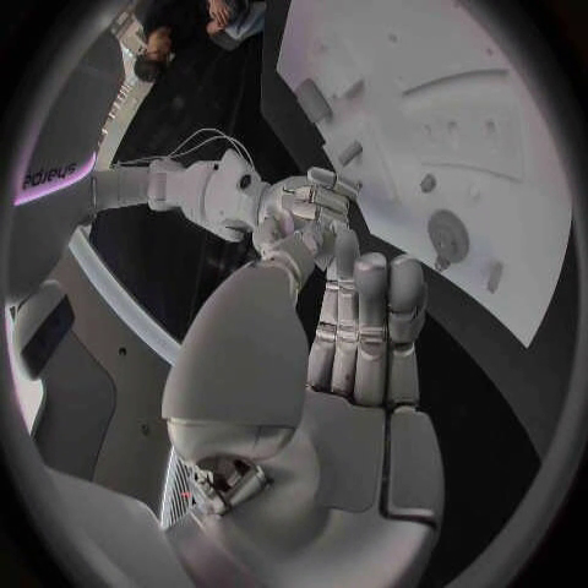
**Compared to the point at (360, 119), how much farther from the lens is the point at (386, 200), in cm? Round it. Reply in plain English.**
The point at (386, 200) sits deeper in the scene than the point at (360, 119), by 8cm.

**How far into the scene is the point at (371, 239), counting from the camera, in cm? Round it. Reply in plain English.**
Looking through the camera, the point at (371, 239) is about 46cm away.

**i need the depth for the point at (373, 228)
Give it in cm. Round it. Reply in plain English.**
The image puts the point at (373, 228) at a depth of 40cm.

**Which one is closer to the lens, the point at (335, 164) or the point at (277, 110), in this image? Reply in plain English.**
In the depth comparison of the point at (335, 164) and the point at (277, 110), the closer one is the point at (335, 164).

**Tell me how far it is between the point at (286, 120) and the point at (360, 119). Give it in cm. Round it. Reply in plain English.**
Measured in 3D, the distance from the point at (286, 120) to the point at (360, 119) is 32cm.

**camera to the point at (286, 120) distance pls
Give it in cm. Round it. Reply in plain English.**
The distance from the camera to the point at (286, 120) is 38cm.

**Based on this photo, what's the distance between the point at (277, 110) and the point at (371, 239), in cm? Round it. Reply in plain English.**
The straight-line distance between the point at (277, 110) and the point at (371, 239) is 42cm.

